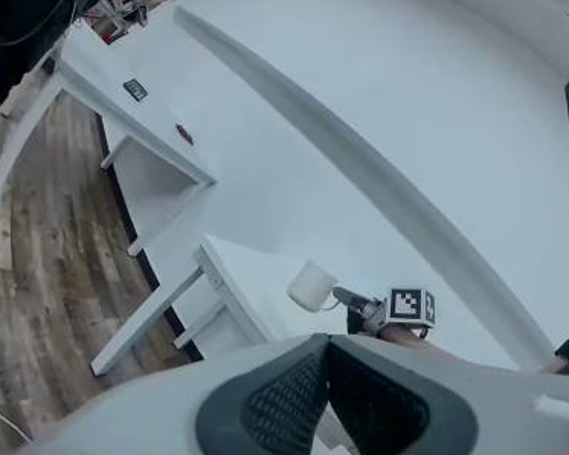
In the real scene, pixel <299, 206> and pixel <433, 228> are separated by 683 mm, point to point.
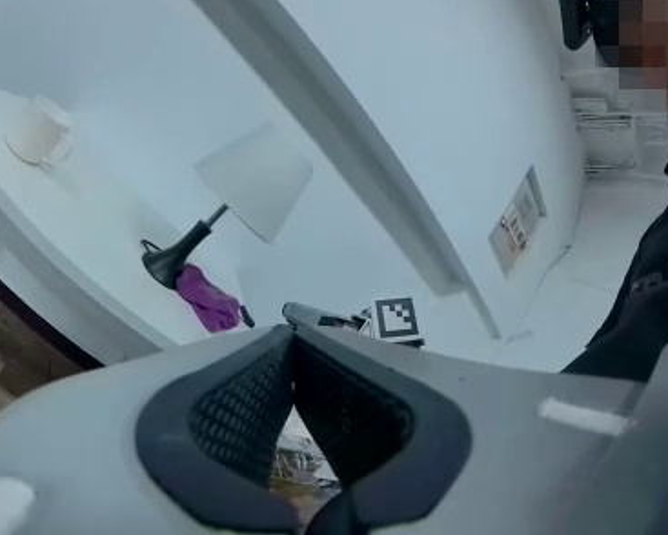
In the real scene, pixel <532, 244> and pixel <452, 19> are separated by 1412 mm, point to point.
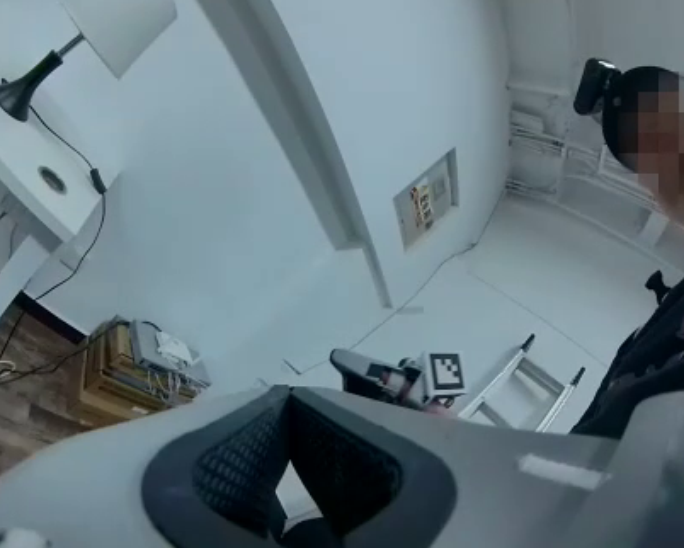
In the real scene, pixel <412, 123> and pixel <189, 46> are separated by 984 mm, point to point.
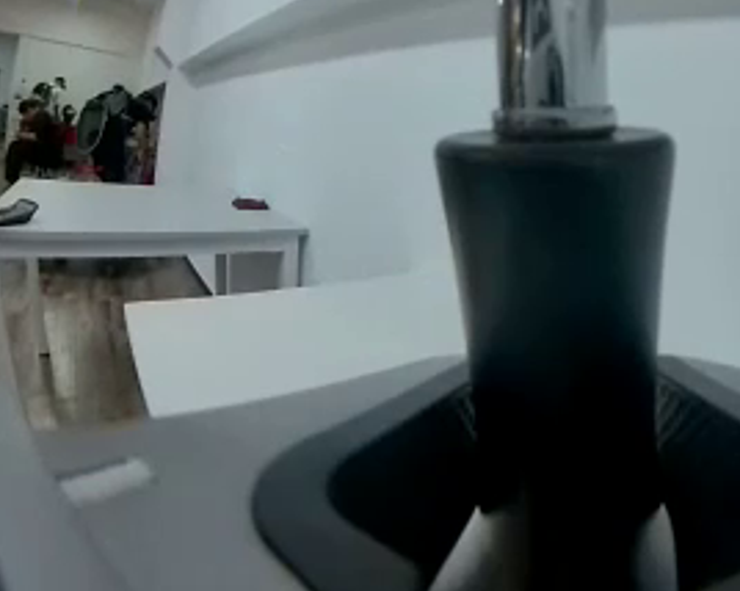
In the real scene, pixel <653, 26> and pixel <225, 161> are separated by 2272 mm, point to point.
